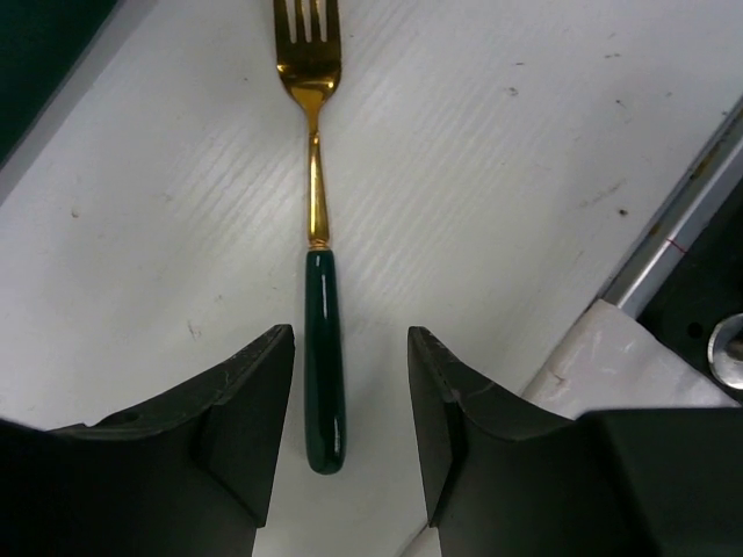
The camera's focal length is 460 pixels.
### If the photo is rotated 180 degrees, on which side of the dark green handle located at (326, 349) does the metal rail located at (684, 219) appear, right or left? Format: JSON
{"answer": "left"}

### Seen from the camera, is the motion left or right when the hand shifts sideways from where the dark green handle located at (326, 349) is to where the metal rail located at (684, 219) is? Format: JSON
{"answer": "right"}

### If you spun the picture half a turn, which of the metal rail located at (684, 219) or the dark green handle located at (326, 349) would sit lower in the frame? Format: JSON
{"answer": "the metal rail"}

